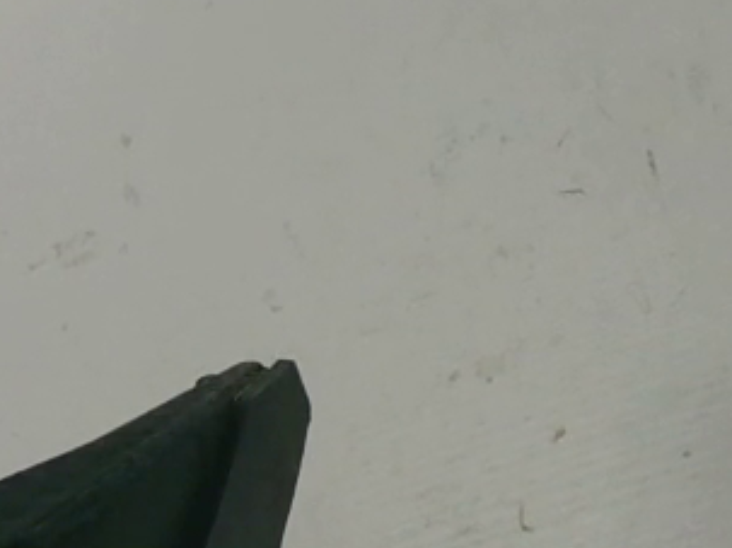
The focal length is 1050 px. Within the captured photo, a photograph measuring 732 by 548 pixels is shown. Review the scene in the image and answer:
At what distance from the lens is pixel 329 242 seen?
1.369ft

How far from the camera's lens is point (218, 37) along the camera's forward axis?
0.514 metres

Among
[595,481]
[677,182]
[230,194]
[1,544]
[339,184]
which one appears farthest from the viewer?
[230,194]

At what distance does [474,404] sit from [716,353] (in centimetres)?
8.2

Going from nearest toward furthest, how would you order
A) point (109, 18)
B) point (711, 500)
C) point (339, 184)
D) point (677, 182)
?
point (711, 500) < point (677, 182) < point (339, 184) < point (109, 18)

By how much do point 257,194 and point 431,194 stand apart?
8.3 cm

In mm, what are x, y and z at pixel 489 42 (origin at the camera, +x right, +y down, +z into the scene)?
(51, -94, 424)

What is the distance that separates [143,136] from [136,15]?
0.084 metres

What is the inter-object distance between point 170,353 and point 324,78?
0.132 meters

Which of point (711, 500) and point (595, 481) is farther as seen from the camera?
point (595, 481)

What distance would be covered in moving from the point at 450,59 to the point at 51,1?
0.265m

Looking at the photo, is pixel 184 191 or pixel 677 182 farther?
pixel 184 191

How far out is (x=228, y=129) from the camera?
1.569 ft

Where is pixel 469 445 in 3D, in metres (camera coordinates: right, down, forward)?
(0.035, 0.056, 0.343)

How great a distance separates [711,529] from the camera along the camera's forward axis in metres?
0.289

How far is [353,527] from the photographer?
0.352 meters

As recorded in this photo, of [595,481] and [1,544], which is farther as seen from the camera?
[595,481]

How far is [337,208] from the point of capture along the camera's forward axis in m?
0.424

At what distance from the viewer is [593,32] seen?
15.69 inches

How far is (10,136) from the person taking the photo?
55.7 cm

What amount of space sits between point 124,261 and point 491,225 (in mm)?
169

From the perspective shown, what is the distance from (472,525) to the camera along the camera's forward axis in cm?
33.0

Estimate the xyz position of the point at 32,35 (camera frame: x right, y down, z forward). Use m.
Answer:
(-0.168, -0.125, 0.594)
